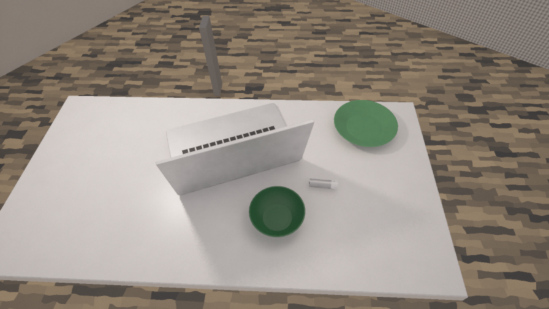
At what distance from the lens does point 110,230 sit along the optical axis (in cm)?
78.3

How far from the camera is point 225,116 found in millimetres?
976

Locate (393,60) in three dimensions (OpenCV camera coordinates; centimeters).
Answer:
(92.4, -72.9, 259.1)

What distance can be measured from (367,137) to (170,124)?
1.856 ft

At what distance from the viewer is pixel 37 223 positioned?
2.616ft

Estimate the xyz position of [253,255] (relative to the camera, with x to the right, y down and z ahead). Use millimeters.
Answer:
(-45, 223, 741)

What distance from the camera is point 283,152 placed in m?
0.798

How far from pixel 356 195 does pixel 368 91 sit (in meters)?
1.727

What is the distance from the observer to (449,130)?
2.156 metres

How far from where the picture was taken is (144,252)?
2.460 ft

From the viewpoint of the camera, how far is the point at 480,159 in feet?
6.616

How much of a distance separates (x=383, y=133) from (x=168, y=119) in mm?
624

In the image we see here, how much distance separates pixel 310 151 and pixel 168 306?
1130mm

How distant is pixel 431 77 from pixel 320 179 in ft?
6.681

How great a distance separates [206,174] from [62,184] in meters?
0.404

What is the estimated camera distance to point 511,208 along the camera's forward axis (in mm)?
1819

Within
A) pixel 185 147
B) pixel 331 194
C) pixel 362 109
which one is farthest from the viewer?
pixel 362 109

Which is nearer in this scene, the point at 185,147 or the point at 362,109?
the point at 185,147

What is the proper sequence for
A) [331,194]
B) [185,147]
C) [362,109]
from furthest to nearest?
[362,109]
[185,147]
[331,194]

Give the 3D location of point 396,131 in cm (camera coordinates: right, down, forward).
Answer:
(33.4, -6.3, 91.4)

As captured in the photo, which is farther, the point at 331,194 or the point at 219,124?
the point at 219,124

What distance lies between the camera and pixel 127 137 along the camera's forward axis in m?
0.953
